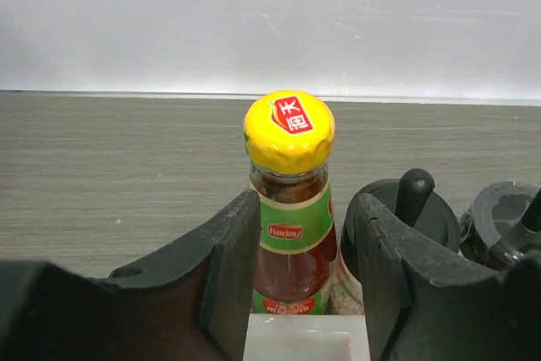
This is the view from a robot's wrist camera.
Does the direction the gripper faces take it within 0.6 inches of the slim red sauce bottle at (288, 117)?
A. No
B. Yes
A. No
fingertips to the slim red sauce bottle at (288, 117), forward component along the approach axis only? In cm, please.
1.8 centimetres
